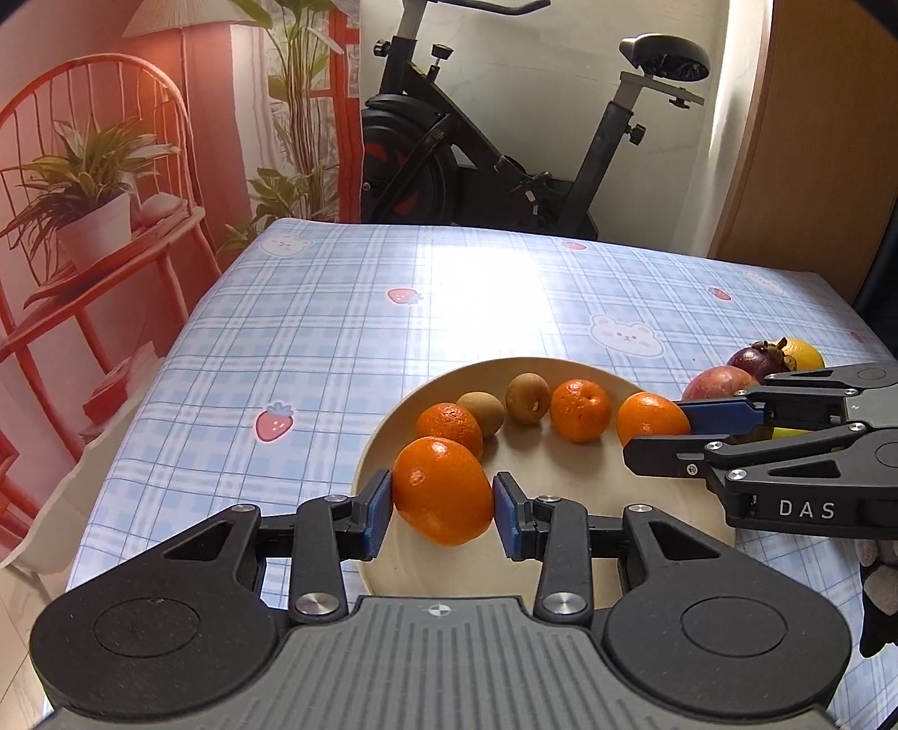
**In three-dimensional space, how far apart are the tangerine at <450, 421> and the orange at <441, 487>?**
Going straight from the tangerine at <450, 421> to the orange at <441, 487> covers 72mm.

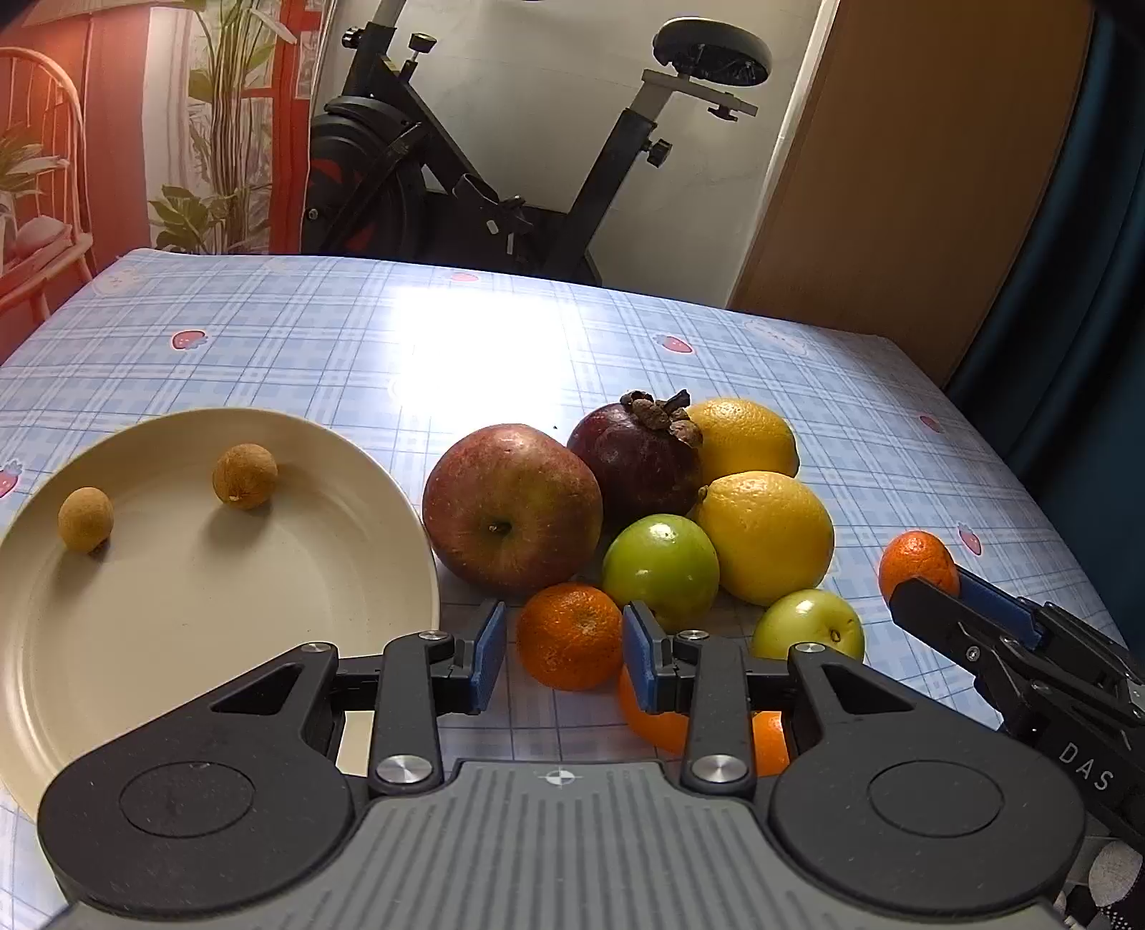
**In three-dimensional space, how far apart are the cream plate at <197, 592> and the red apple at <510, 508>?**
Going straight from the cream plate at <197, 592> to the red apple at <510, 508> covers 128mm.

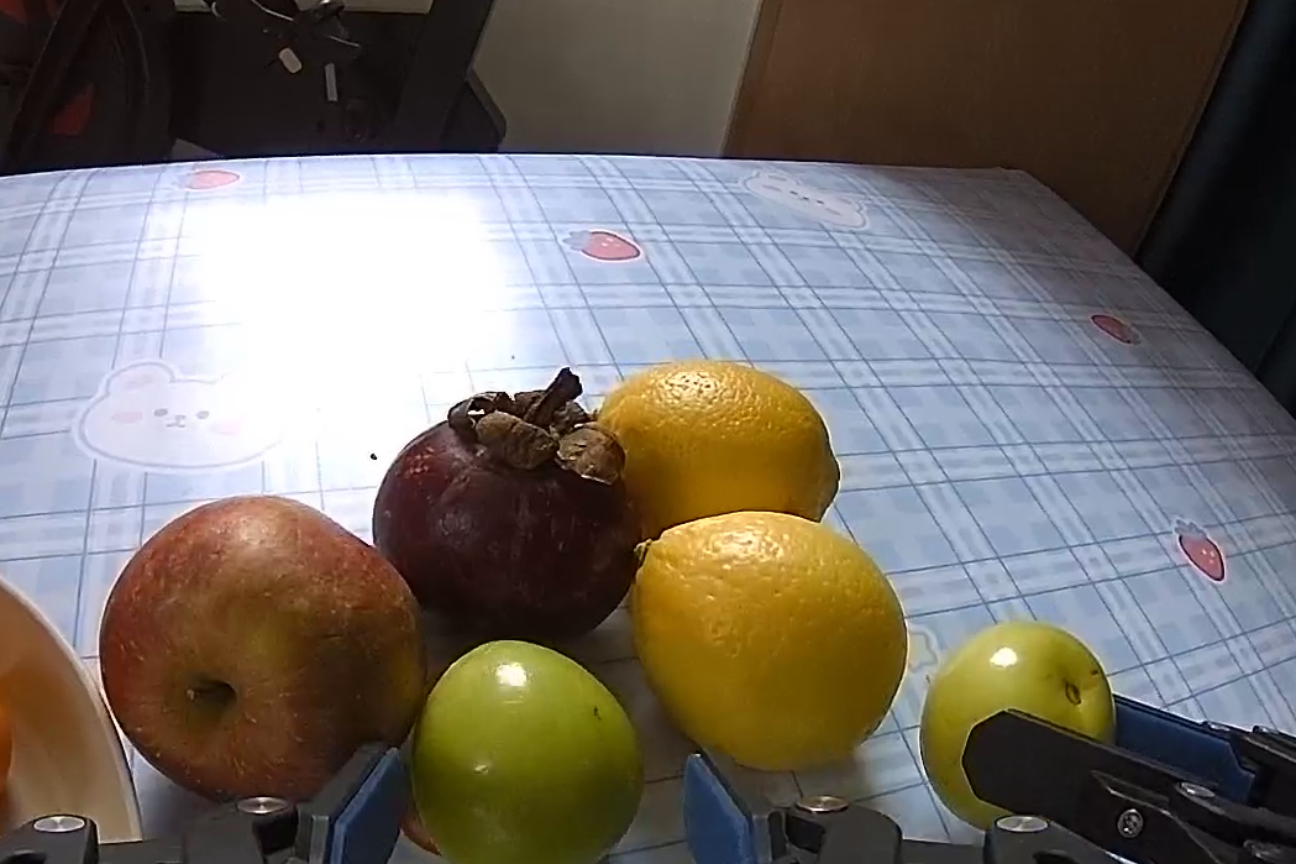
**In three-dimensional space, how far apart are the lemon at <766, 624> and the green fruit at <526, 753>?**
Going straight from the lemon at <766, 624> to the green fruit at <526, 753> covers 61mm.

